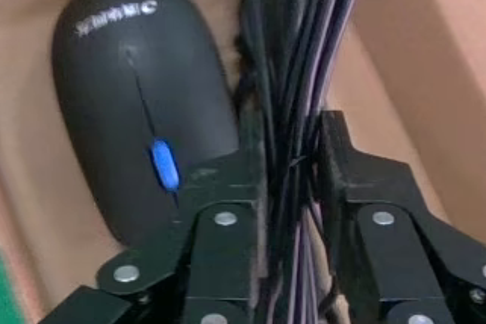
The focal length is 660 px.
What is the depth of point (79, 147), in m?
0.251
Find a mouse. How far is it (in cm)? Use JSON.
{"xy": [141, 90], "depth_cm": 24.6}
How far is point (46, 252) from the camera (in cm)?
24.9
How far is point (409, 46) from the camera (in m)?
0.280
